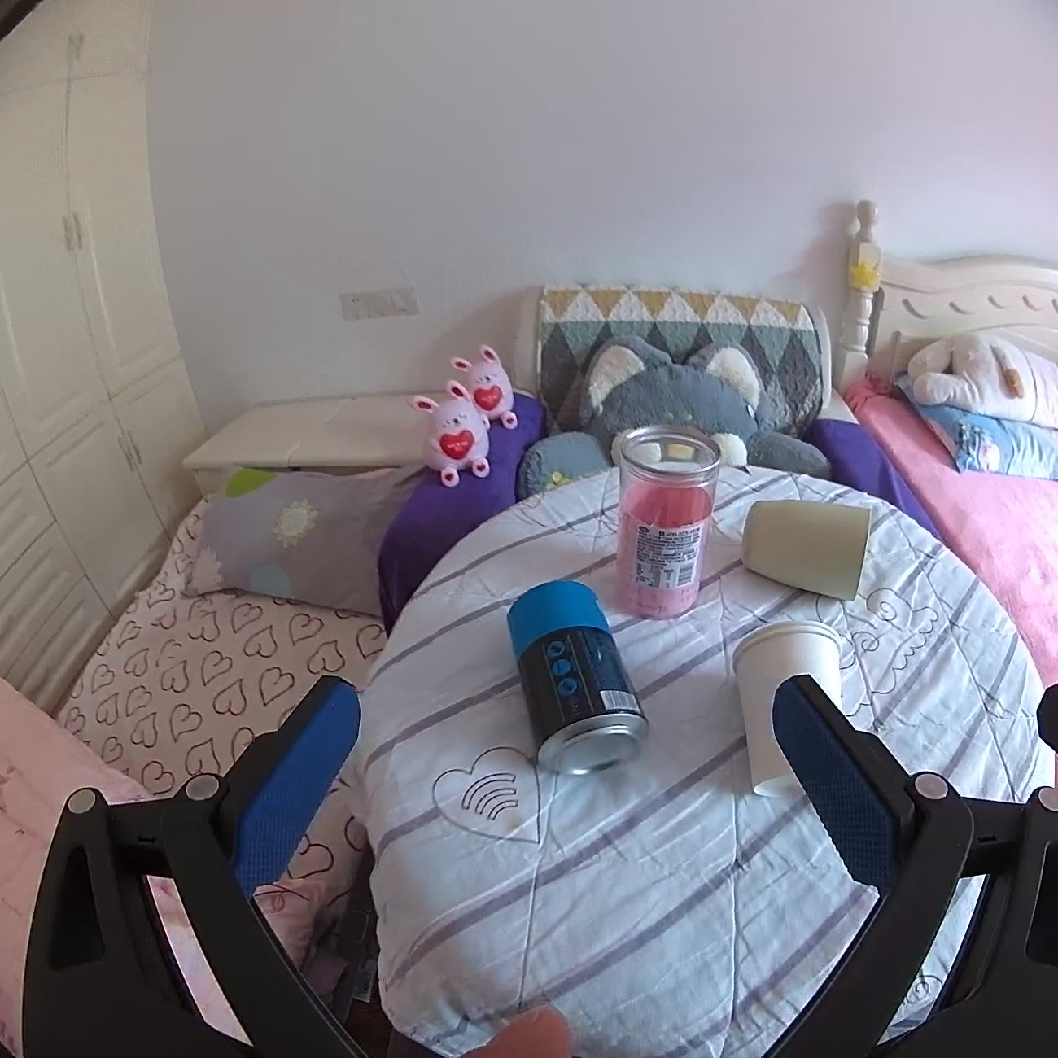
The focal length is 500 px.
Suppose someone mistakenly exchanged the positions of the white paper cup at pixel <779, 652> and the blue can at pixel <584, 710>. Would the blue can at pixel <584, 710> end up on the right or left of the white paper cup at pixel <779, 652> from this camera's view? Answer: right
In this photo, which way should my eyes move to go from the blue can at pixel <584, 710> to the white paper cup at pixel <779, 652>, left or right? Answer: right
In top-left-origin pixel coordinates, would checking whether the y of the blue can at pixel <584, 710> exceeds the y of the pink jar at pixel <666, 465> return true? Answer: yes
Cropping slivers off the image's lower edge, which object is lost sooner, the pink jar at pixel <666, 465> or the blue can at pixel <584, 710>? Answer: the blue can
